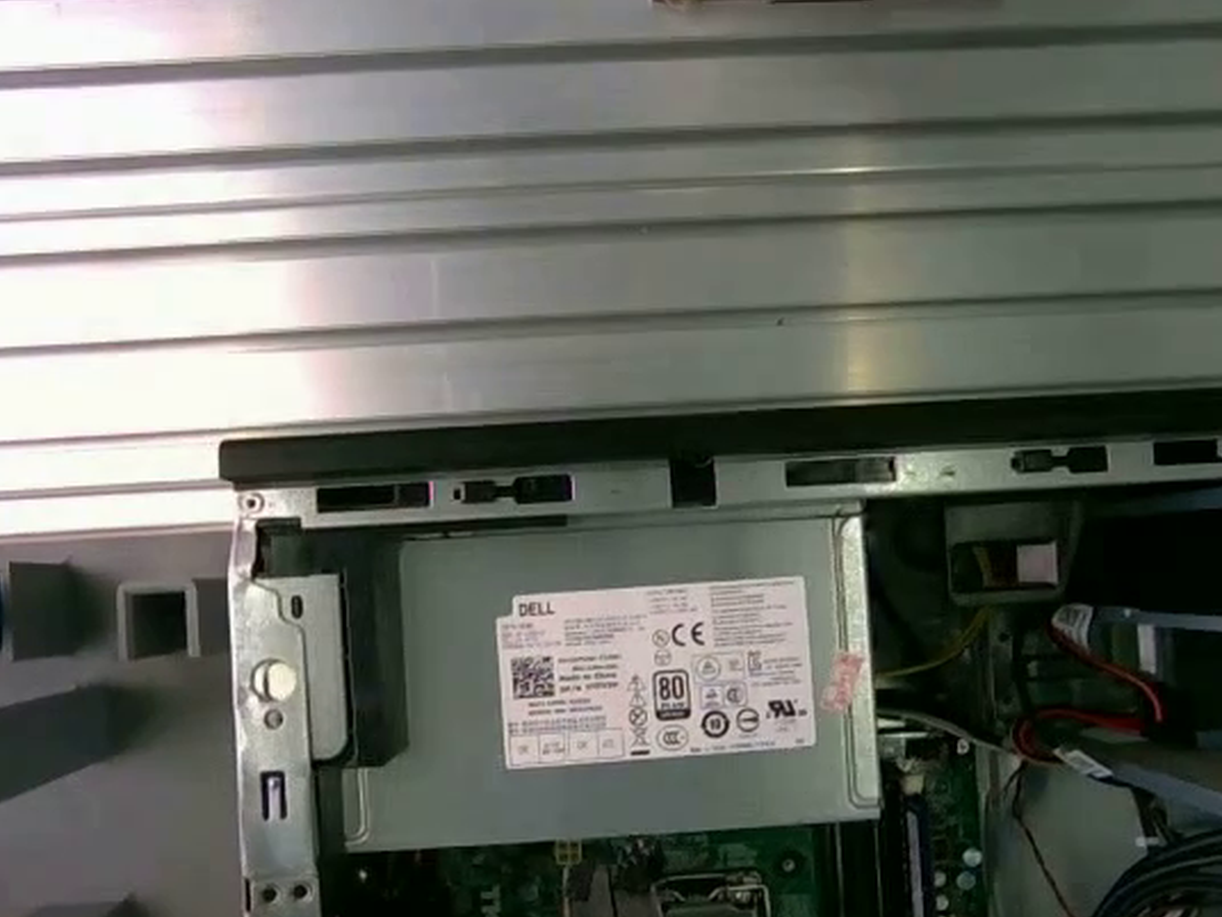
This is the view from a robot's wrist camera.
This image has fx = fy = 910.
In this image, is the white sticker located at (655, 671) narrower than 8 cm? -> Yes
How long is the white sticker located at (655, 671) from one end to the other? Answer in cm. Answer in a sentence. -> The length of the white sticker located at (655, 671) is about 7.6 cm.
